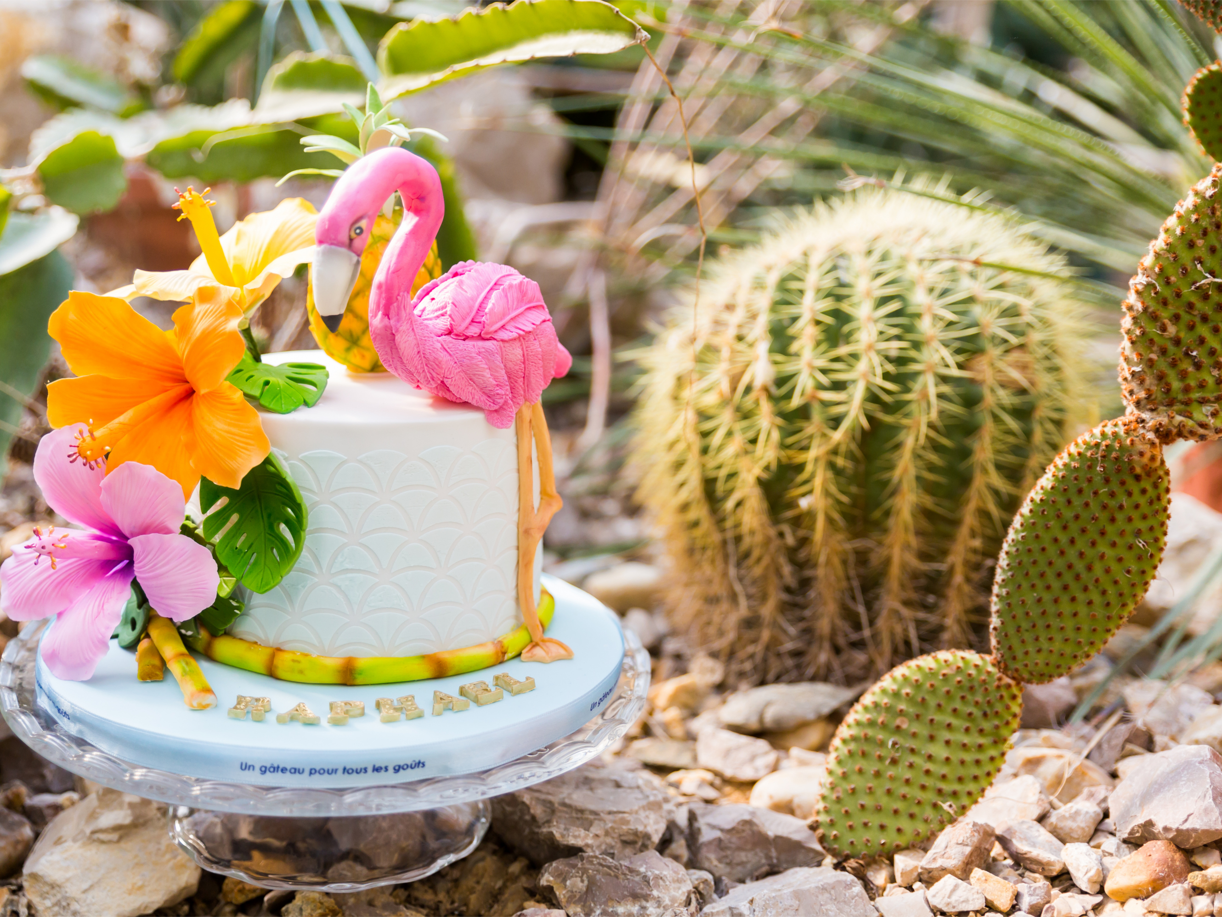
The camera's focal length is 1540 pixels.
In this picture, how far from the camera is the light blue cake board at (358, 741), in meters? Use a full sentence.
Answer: The light blue cake board at (358, 741) is at a depth of 0.673 m.
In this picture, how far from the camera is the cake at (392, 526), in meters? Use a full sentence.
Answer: The cake at (392, 526) is at a depth of 0.711 m.
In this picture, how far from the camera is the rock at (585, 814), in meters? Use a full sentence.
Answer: The rock at (585, 814) is at a depth of 0.783 m.
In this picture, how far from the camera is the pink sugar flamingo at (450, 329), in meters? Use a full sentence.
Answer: The pink sugar flamingo at (450, 329) is at a depth of 0.712 m.
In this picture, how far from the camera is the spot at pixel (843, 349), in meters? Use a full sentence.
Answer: The spot at pixel (843, 349) is at a depth of 0.884 m.
